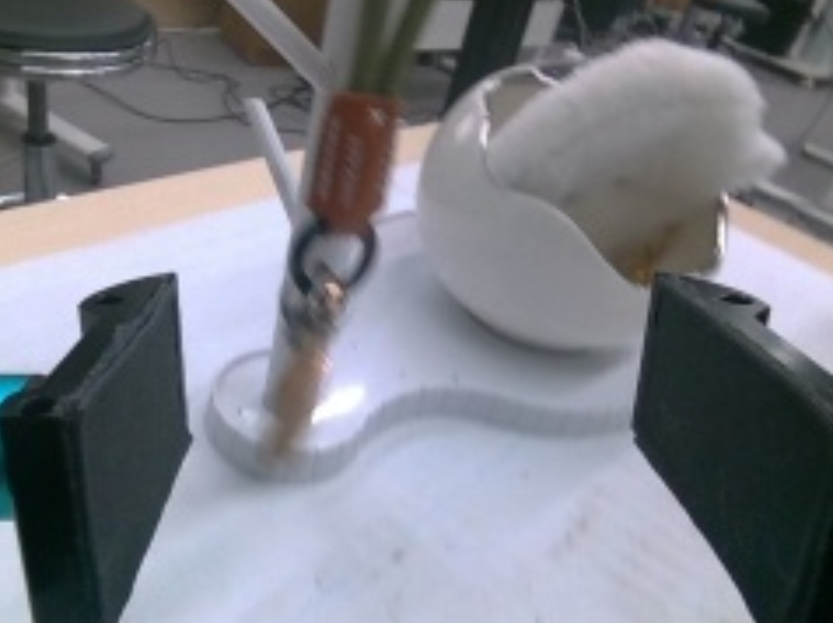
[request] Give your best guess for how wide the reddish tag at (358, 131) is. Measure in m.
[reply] 0.020m
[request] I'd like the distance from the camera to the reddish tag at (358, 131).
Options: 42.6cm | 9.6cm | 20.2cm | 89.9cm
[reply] 20.2cm
